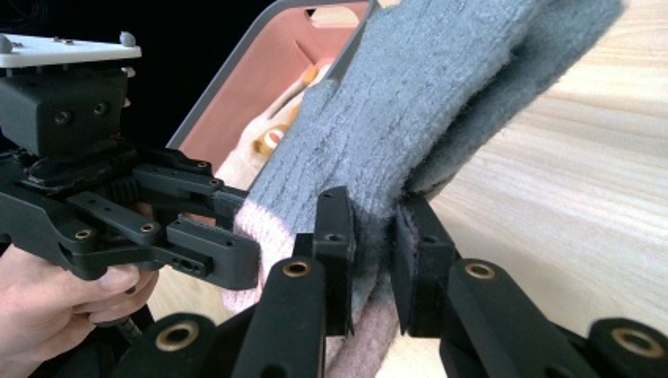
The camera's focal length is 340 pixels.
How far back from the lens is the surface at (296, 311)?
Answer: 5.6 centimetres
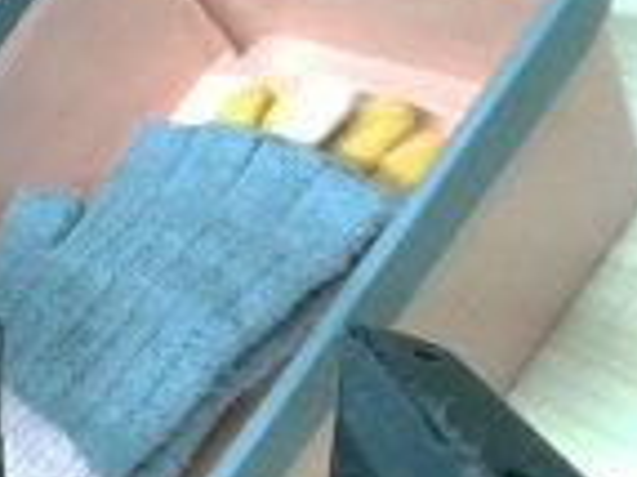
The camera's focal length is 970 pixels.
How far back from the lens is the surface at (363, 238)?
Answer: 25.1 centimetres
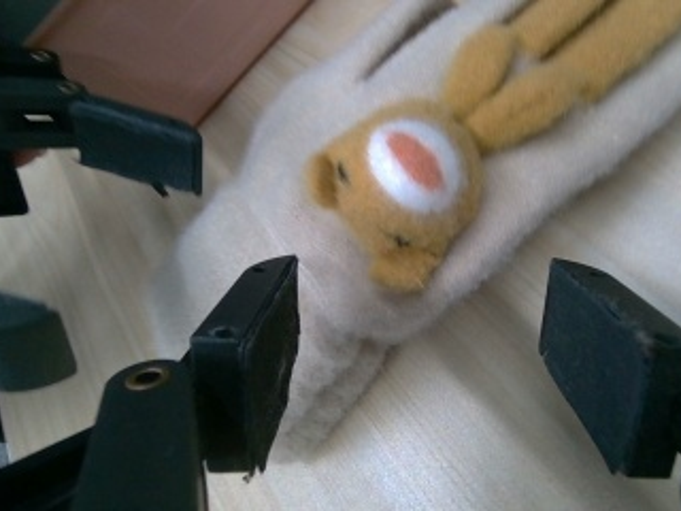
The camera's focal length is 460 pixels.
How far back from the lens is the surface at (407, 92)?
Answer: 13.2 centimetres
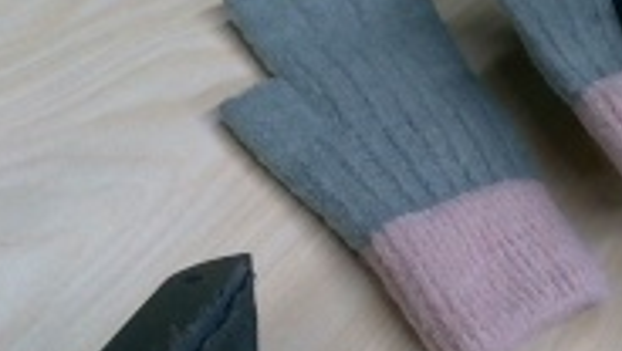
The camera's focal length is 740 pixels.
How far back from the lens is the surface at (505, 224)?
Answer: 23.4 centimetres
